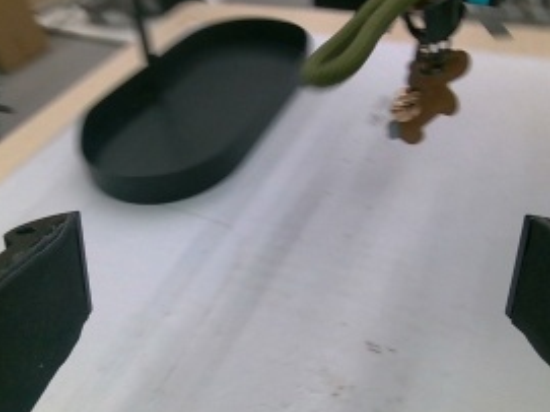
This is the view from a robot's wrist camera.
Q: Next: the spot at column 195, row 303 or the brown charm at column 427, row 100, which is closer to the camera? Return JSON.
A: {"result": "brown charm at column 427, row 100"}
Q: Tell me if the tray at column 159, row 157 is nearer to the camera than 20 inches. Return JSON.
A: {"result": true}
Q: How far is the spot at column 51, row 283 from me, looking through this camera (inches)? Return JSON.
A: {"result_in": 2.8}
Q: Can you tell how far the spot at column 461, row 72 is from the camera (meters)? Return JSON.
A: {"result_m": 0.231}
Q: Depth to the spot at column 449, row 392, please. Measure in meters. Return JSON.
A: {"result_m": 0.229}
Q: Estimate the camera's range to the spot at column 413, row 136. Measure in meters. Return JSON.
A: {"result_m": 0.244}
